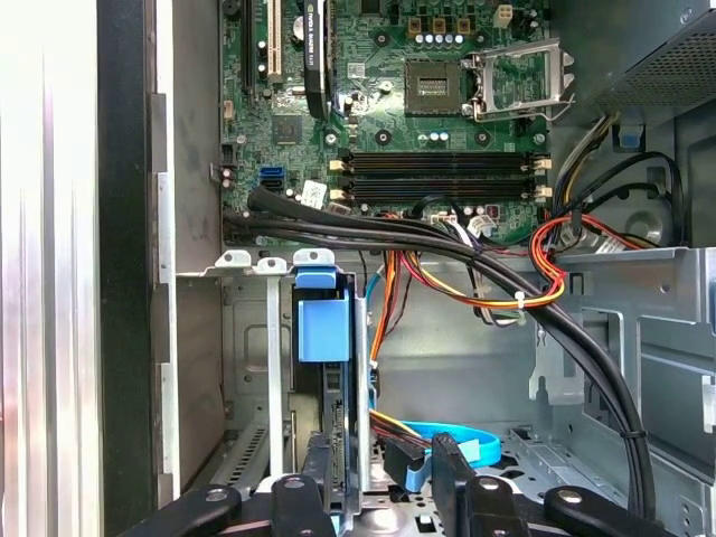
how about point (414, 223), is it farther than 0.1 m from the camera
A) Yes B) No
A)
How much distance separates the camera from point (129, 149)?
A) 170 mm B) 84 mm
A)
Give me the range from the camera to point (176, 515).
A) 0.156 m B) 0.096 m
B)
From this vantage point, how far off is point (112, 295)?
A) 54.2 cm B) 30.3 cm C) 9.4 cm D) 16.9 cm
D)
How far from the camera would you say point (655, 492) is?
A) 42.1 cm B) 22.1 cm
B)
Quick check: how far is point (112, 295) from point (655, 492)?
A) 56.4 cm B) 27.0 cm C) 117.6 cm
B)
